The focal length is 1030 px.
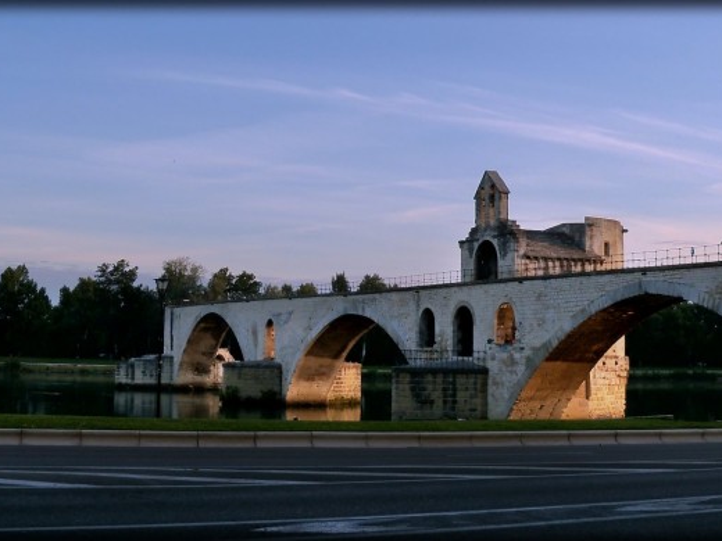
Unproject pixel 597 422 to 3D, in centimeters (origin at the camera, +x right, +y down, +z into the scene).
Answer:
(516, 331, 2230)

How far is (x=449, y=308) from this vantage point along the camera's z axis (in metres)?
48.6

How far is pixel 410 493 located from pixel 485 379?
111 feet

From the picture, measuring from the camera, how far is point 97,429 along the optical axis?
58.0ft

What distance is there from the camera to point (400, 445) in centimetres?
1771

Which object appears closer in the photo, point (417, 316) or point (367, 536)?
point (367, 536)

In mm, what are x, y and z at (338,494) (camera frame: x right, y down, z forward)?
(-247, 2422, 11089)

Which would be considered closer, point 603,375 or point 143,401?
point 603,375

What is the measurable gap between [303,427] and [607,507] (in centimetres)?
885

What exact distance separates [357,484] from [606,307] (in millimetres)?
28729

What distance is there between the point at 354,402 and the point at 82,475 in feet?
178

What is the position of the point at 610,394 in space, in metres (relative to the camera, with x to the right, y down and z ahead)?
(11.69, 5.83, 48.03)

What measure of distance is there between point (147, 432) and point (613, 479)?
25.6ft

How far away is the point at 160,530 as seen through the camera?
8683mm

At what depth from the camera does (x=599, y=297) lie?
129 ft

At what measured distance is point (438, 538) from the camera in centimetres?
860

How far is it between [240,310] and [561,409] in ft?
113

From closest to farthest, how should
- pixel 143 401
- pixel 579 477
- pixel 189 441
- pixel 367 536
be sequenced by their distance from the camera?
pixel 367 536 → pixel 579 477 → pixel 189 441 → pixel 143 401

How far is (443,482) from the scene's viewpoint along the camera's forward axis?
12.4m

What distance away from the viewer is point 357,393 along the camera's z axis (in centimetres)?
6782

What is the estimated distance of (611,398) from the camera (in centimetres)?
4809

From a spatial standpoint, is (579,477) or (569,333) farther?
(569,333)

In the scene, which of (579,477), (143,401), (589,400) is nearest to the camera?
(579,477)
